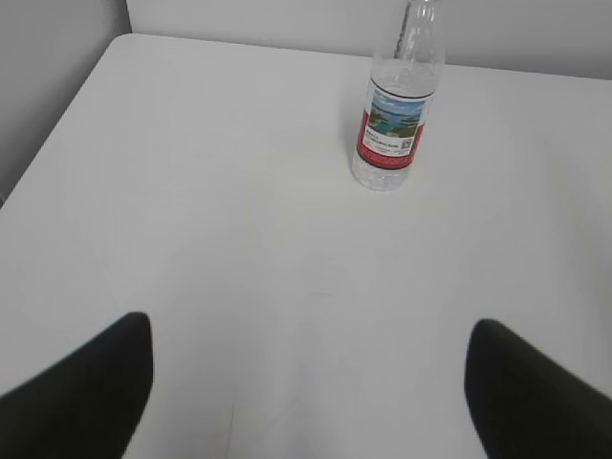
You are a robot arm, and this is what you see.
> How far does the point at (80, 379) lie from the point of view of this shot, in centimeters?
8.3 centimeters
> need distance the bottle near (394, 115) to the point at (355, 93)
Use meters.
0.222 meters
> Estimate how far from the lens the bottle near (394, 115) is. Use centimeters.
43.1 centimeters
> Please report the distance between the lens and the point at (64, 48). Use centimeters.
60.6 centimeters
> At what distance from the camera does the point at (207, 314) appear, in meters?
0.393 meters
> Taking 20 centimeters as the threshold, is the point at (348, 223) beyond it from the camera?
yes
